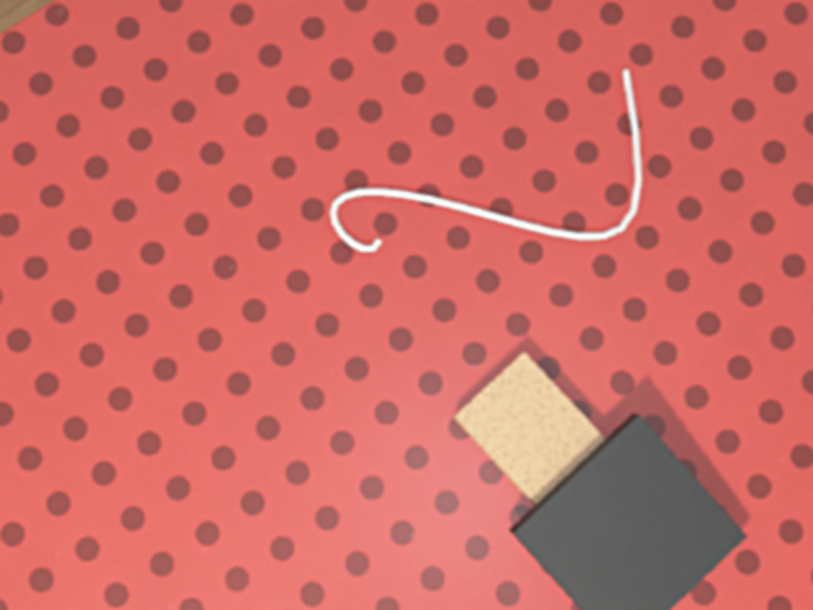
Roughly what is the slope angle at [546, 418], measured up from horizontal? 0 degrees
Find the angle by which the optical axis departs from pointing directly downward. 8 degrees
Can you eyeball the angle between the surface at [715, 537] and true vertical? 81 degrees
